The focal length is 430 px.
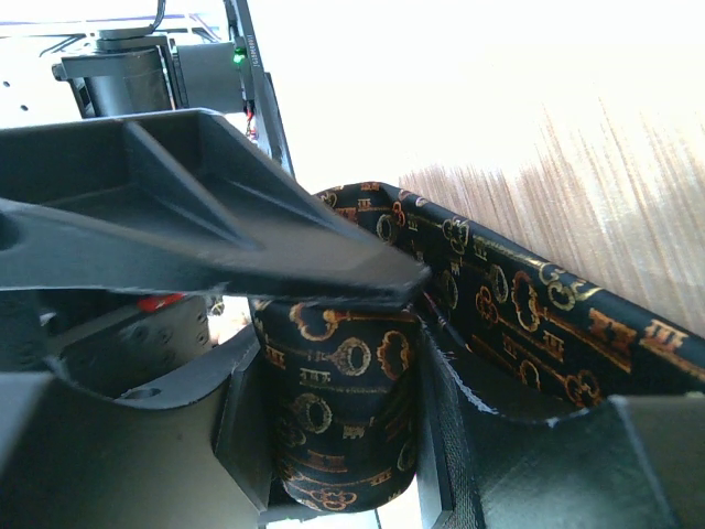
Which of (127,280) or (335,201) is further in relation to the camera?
(335,201)

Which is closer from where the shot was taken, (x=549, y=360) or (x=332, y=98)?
(x=549, y=360)

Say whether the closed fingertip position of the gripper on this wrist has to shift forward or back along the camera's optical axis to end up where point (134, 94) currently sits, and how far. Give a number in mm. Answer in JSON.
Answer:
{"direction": "forward", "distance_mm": 195}

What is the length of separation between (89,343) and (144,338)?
18 mm

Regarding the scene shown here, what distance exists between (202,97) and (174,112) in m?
0.30

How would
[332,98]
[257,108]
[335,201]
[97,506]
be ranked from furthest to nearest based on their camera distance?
[257,108]
[332,98]
[335,201]
[97,506]

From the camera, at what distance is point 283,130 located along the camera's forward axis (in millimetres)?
357

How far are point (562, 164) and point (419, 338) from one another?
1.94 inches

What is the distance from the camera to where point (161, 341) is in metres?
0.15

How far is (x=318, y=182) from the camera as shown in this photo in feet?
0.87

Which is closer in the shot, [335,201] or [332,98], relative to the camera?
[335,201]

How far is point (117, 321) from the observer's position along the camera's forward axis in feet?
0.44

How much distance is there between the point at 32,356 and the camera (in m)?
0.12

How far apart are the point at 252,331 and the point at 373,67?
0.10m

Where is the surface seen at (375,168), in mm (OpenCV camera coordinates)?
(8, -37, 168)

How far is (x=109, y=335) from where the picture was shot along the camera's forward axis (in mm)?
131

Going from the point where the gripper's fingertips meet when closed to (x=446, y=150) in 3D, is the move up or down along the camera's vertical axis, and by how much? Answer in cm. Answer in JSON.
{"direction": "up", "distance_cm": 4.8}

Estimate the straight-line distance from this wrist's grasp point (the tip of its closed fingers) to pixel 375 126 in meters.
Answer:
0.07

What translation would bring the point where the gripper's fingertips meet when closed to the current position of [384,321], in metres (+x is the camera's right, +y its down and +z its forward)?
(0.010, -0.005, -0.053)

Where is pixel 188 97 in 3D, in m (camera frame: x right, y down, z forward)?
(-0.147, -0.148, 0.380)

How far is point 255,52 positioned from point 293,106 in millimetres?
132

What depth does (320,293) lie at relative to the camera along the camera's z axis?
9.1 centimetres

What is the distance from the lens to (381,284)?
0.300 feet

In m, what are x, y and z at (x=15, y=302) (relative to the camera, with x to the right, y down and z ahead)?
(-0.085, 0.010, 0.108)

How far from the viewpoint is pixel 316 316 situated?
9.3cm

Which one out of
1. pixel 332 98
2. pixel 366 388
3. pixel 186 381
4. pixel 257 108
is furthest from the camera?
pixel 257 108

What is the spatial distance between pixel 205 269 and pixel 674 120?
8.1 cm
